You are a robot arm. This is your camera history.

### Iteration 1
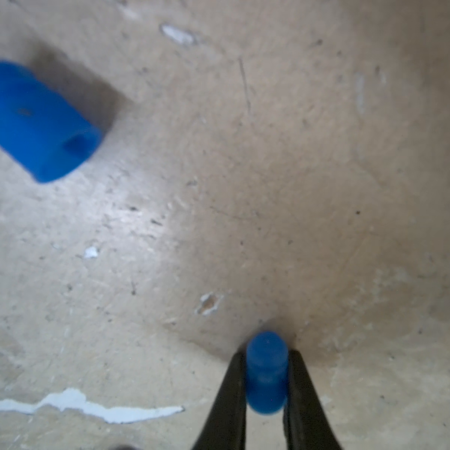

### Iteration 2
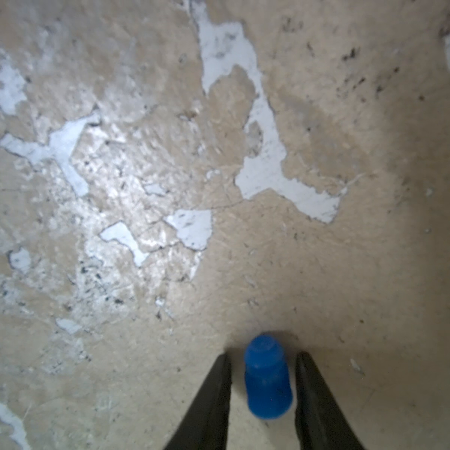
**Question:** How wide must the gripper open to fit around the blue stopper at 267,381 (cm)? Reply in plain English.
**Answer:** A gripper closing on the blue stopper at 267,381 needs an opening of about 1.5 centimetres.


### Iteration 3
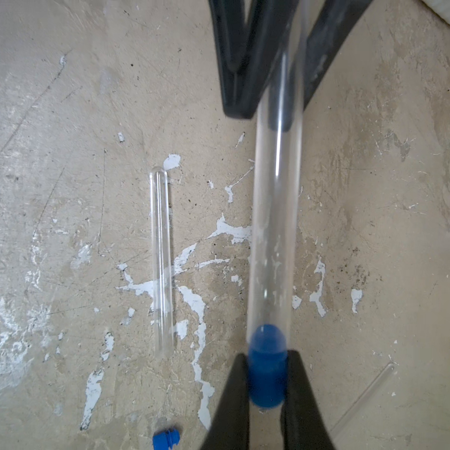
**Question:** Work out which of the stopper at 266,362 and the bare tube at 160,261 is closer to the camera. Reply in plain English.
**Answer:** Comparing how far the stopper at 266,362 and the bare tube at 160,261 are from the camera, the nearer is the stopper.

